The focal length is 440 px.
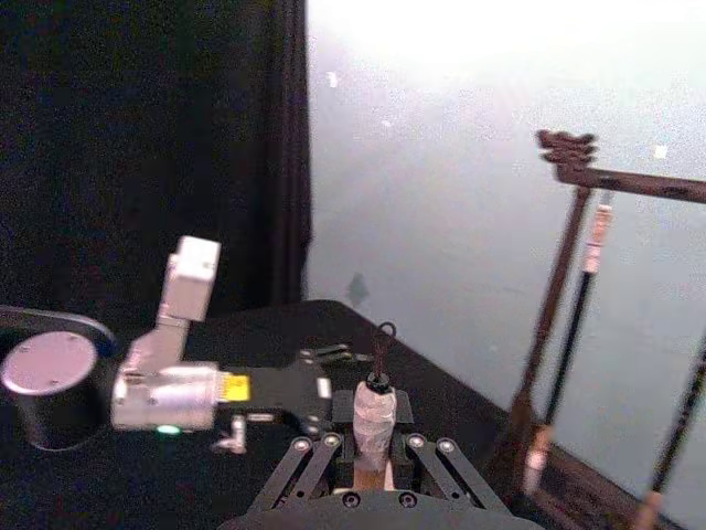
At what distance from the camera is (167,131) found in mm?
829

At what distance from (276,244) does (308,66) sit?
1.281ft

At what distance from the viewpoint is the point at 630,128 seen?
17.23 inches

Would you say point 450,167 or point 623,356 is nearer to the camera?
point 623,356

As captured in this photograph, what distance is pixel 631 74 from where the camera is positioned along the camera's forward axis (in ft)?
1.414

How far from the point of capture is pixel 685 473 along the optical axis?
1.425 feet

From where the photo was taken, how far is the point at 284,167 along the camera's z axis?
3.114 ft

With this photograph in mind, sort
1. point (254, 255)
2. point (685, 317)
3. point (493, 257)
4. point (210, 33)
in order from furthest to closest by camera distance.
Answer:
point (254, 255) → point (210, 33) → point (493, 257) → point (685, 317)

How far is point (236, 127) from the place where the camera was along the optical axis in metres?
0.902

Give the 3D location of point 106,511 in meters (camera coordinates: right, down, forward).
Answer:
(-0.227, 0.229, 0.400)

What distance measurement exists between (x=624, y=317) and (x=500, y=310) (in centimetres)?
16.2

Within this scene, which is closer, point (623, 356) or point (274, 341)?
point (623, 356)

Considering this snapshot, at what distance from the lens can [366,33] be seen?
2.491ft

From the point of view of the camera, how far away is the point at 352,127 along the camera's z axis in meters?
0.827

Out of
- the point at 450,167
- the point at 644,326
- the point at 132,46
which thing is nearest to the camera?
the point at 644,326

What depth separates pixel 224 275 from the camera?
0.964 meters

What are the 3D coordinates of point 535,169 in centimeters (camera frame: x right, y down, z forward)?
(22.7, -11.8, 52.9)

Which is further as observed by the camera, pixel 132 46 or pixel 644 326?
pixel 132 46

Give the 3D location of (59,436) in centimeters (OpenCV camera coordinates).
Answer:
(-22.0, 12.9, 32.5)

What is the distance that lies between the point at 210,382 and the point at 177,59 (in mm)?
698

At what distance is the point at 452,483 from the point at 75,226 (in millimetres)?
861

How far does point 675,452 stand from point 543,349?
112 millimetres

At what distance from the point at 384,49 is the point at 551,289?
1.787 ft
